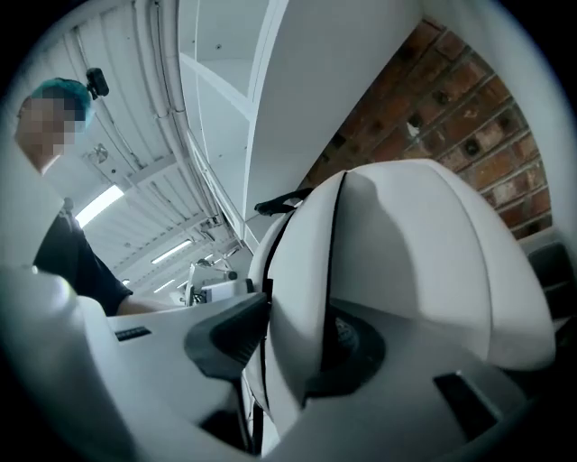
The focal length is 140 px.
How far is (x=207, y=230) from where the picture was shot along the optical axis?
3.418 metres

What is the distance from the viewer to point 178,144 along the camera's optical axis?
1.056 metres

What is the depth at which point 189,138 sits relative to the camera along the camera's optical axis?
1.901 feet

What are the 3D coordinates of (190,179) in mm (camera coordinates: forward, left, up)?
(1534, 1280, 641)

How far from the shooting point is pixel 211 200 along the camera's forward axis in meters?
2.307

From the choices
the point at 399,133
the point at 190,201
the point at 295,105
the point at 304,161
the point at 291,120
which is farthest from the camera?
the point at 190,201

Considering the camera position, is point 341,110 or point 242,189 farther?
point 242,189

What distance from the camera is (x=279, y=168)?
1.032 feet

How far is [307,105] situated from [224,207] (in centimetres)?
68.5

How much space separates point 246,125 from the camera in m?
0.469

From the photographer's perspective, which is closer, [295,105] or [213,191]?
[295,105]

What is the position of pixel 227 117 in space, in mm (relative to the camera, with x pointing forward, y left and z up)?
(383, 211, 389)

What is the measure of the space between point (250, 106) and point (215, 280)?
276 mm

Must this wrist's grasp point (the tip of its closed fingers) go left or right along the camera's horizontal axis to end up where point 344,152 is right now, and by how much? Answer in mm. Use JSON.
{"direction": "right", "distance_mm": 182}

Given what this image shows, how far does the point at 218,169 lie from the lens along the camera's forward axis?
0.535m

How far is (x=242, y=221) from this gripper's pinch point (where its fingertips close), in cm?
43.7

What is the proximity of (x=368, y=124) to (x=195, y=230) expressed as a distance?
3.891 meters

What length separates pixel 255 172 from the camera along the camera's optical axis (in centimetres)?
26.8

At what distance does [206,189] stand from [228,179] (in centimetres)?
181.4

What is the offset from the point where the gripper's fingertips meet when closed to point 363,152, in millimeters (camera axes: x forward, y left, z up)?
(217, -220, 261)

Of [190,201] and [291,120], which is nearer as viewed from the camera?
[291,120]

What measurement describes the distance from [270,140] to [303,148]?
121 millimetres

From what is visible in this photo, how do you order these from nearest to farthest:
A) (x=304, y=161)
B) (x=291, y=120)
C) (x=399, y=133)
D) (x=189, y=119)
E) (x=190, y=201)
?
(x=291, y=120), (x=399, y=133), (x=304, y=161), (x=189, y=119), (x=190, y=201)

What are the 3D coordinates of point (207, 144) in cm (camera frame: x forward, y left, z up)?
(43.3, 30.5, 31.7)

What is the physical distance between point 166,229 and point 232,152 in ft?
10.852

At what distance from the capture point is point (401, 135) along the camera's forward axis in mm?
225
